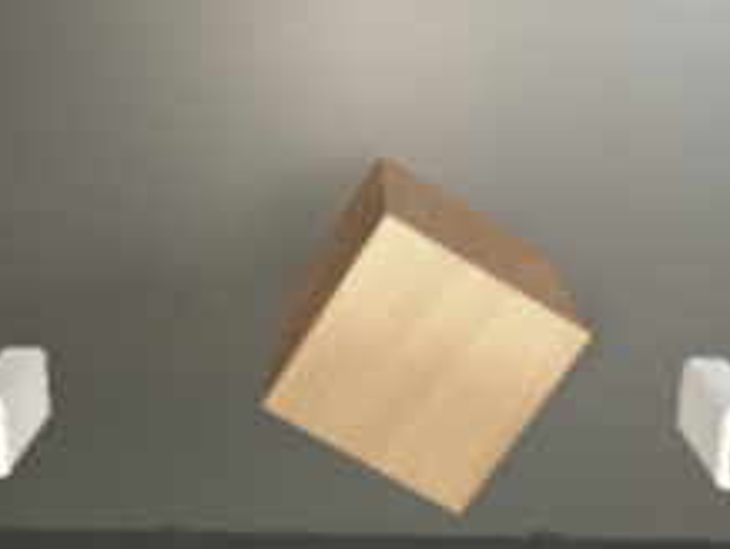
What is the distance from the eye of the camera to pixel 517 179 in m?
0.15

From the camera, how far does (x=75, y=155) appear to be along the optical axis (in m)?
0.15

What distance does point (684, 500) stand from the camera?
0.581 ft

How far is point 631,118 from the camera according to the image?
0.14m

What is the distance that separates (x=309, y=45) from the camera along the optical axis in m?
0.14

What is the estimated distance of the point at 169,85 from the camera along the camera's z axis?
0.465 ft

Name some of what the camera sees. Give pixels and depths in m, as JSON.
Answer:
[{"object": "cube", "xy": [420, 336], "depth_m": 0.121}]

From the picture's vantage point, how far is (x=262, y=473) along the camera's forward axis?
0.17 meters
